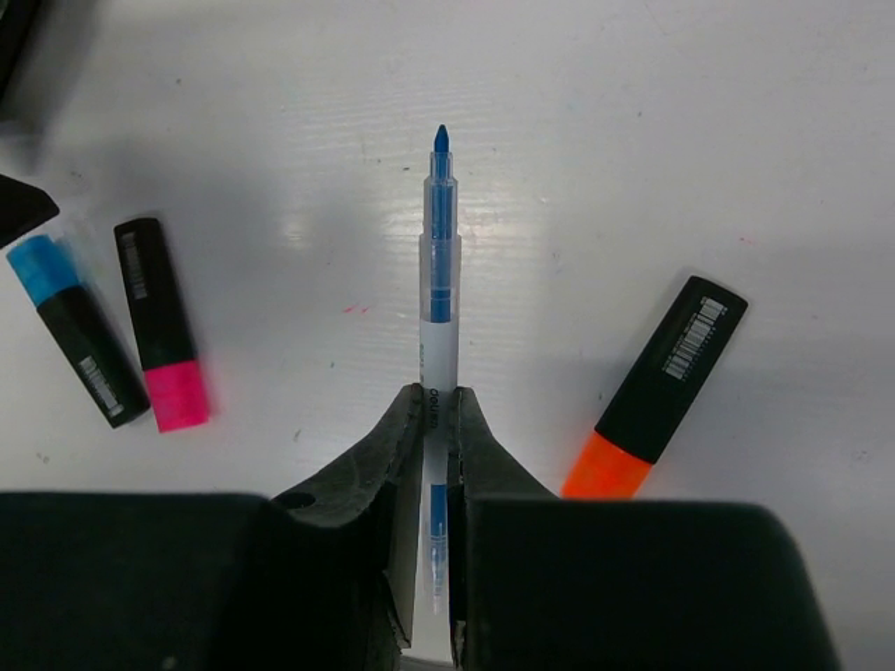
How long is the pink highlighter near column 165, row 345 from one end to the other?
Tip to tip, the pink highlighter near column 165, row 345 measures about 0.10 meters.
depth check: the orange highlighter near column 645, row 413 vs the blue pen near column 439, row 241, which is farther
Between the orange highlighter near column 645, row 413 and the blue pen near column 439, row 241, the one lying at greater depth is the orange highlighter.
Does the pink highlighter near column 165, row 345 measure less than 0.04 meters from side to side? Return a boolean.
True
